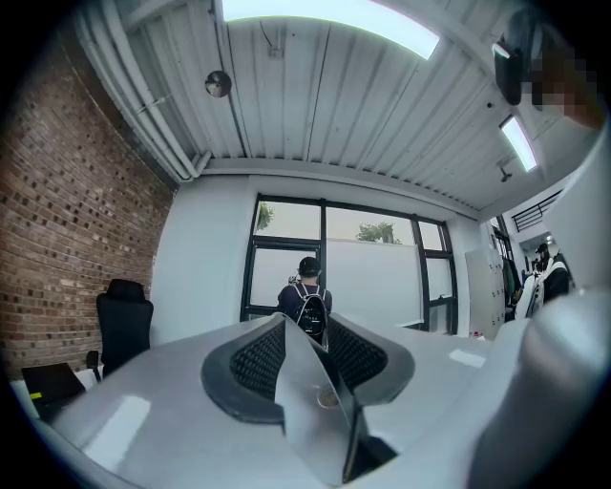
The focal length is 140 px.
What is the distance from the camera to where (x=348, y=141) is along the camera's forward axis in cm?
141.2

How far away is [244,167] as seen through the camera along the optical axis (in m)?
1.624

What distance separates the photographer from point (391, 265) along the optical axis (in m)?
1.924

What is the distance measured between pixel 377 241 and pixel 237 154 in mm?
2314

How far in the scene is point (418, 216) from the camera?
7.350ft

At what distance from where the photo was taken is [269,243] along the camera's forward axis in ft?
5.792

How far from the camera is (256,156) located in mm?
1667

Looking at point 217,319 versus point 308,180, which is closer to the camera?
point 217,319

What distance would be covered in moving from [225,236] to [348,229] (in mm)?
1599

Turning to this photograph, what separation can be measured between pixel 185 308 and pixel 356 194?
8.318 ft

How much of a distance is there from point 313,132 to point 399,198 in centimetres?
158.5

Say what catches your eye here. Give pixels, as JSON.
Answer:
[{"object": "dark-framed window", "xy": [370, 226]}]

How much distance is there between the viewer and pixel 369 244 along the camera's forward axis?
1.976 metres

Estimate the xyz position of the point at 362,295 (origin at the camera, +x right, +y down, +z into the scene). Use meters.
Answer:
(0.749, 0.674, 1.755)

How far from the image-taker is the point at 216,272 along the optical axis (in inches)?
53.68

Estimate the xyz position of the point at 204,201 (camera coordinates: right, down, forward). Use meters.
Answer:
(-1.269, -0.547, 1.582)

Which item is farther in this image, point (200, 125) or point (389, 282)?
point (389, 282)

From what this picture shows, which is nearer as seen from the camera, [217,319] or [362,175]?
[217,319]
